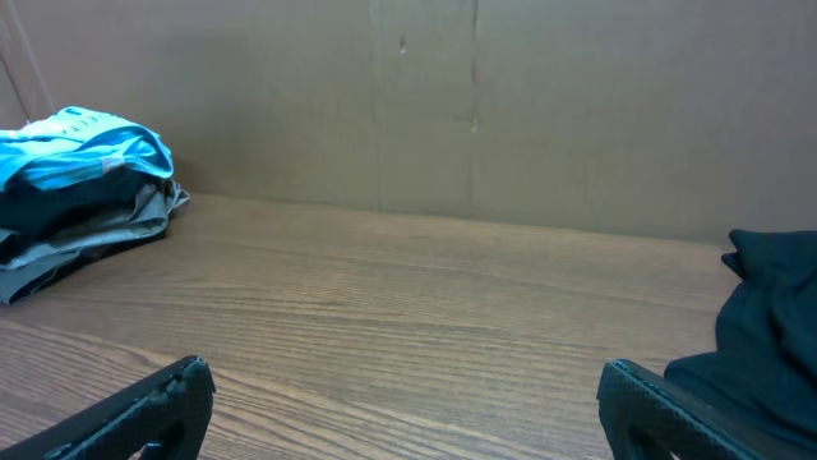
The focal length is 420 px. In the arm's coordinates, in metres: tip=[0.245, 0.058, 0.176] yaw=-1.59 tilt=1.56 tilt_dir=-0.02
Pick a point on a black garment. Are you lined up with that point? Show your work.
Black garment: at (753, 377)
Spot straight below the gripper: below the picture
Error right in the picture: about 0.273 m
Error up in the picture: about 0.173 m
Picture right, in the arm's axes = (cos(yaw), sin(yaw)) = (cos(-1.59), sin(-1.59)) = (-0.019, -1.000)
Picture up, in the arm's axes = (-sin(yaw), cos(yaw)) = (1.000, -0.019)
Move = error right * picture right + error up * picture up = 0.273 * (-0.019, -1.000) + 0.173 * (1.000, -0.019) = (0.168, -0.276) m
Goal = tip + move = (0.245, 0.058) + (0.168, -0.276) = (0.413, -0.218) m
Distance to move = sqrt(0.168^2 + (-0.276)^2) = 0.323 m
Lined up (within 0.02 m)? 0.323 >= 0.02, so no
